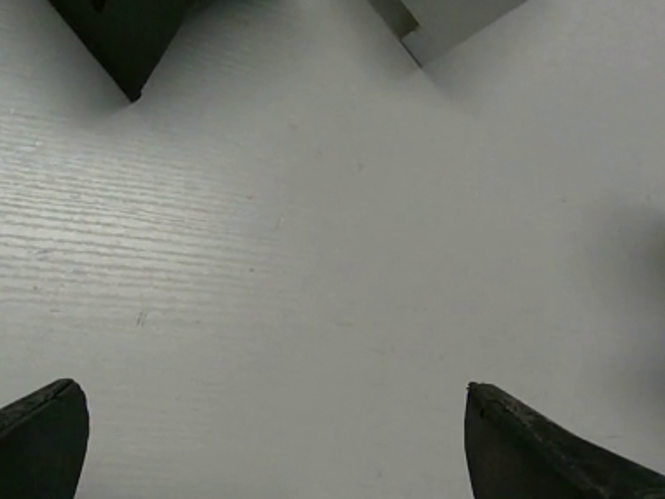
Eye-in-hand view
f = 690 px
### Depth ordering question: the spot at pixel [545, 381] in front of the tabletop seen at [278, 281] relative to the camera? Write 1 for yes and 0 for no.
0

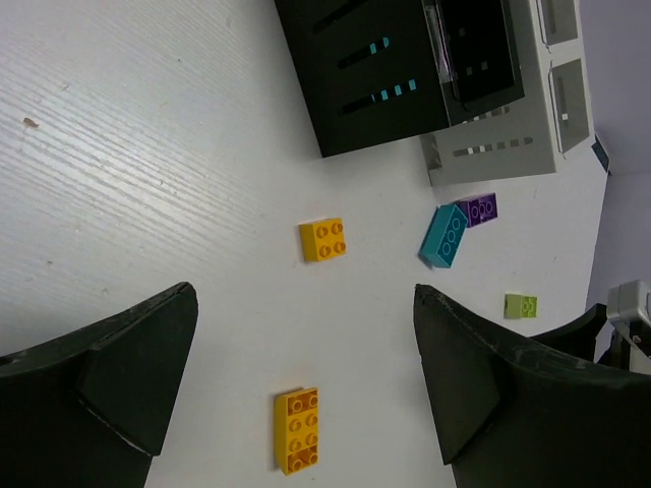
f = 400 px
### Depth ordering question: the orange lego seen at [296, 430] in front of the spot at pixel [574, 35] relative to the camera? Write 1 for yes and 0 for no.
1

